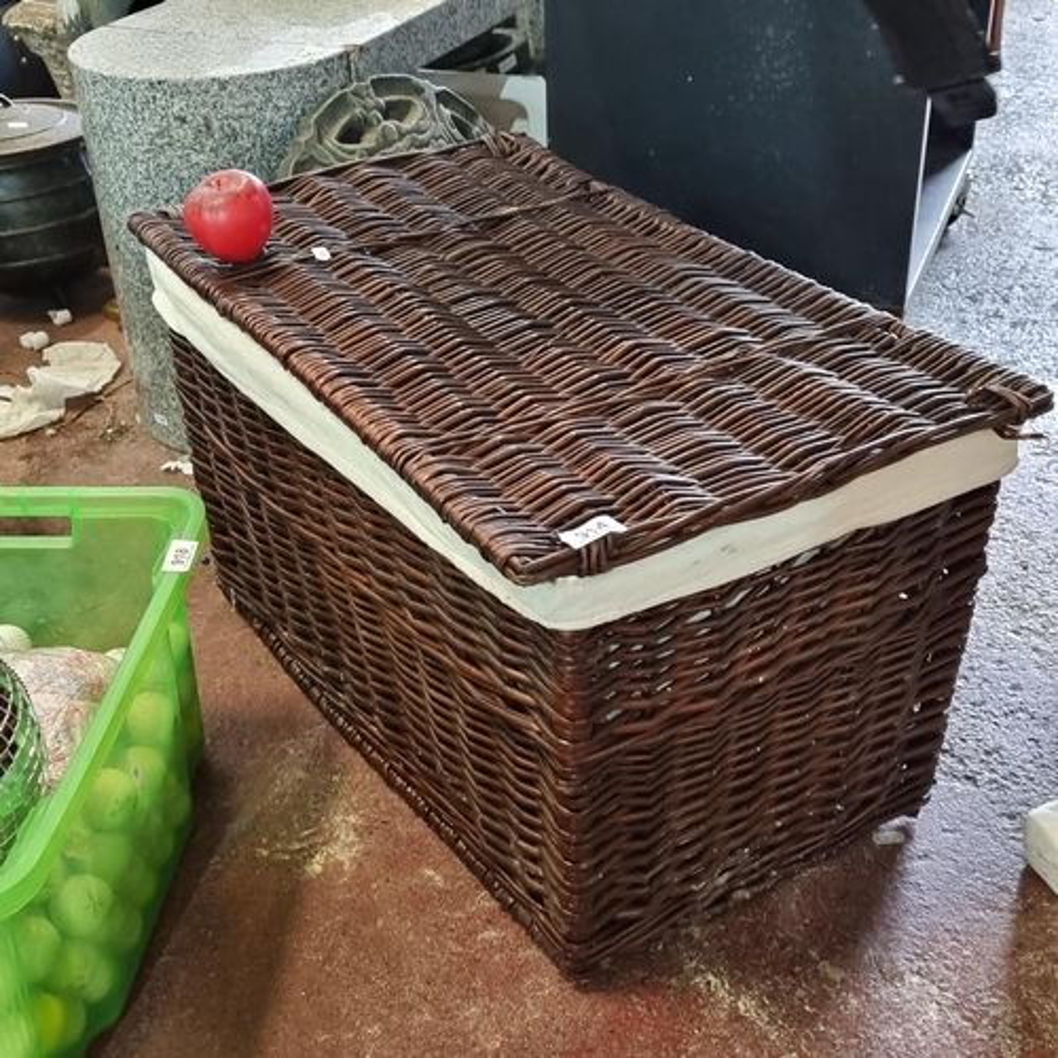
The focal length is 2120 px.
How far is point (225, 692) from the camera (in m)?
2.094
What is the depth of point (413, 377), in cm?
171.2
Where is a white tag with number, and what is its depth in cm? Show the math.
Position in the image: (591, 532)
Edges: (561, 540), (623, 525)
Apparent size = sqrt((623 - 561)**2 + (540 - 525)**2) = 64 px
True size ~ 4.5 cm
Depth = focal length * true size / apparent size = 2120 * 4.5 / 64 = 149.1 cm
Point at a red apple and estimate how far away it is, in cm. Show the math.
Position in the image: (229, 214)
Edges: (214, 174), (246, 259)
Apparent size = sqrt((246 - 214)**2 + (259 - 174)**2) = 91 px
True size ~ 8.0 cm
Depth = focal length * true size / apparent size = 2120 * 8.0 / 91 = 186.4 cm
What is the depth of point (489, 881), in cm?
181.1
